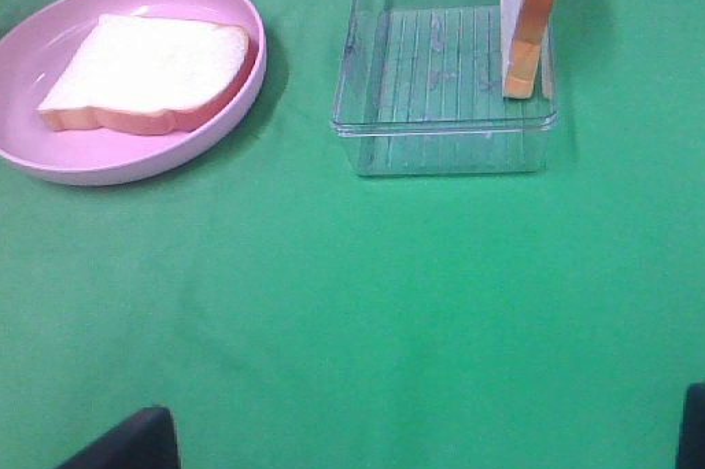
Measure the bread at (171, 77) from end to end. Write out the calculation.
Physical span: about 12.4 cm
Opposite edges: (64, 71), (243, 81)
Apparent span = sqrt((243 - 64)^2 + (81 - 71)^2) = 179 px
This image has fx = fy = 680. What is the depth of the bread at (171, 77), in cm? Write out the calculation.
Depth = focal length * physical span / apparent span = 680 * 12.4 / 179 = 47.1 cm
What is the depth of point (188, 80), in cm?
45.9
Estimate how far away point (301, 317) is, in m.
0.378
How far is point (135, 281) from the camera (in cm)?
40.3
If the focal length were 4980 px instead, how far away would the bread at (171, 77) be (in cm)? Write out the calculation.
Depth = focal length * physical span / apparent span = 4980 * 12.4 / 179 = 345.0 cm
